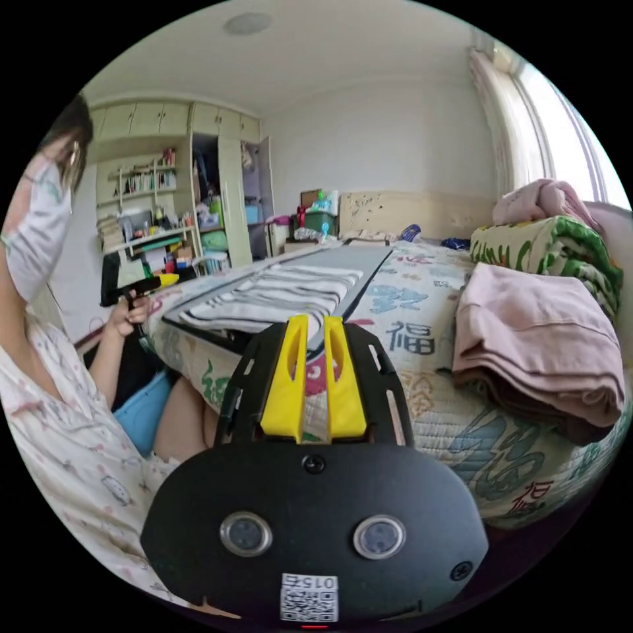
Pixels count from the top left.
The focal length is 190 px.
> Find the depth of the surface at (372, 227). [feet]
Approximately 10.0 feet
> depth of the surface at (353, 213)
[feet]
Approximately 10.2 feet
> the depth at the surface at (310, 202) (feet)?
Approximately 10.8 feet
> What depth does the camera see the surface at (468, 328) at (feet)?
Approximately 0.9 feet
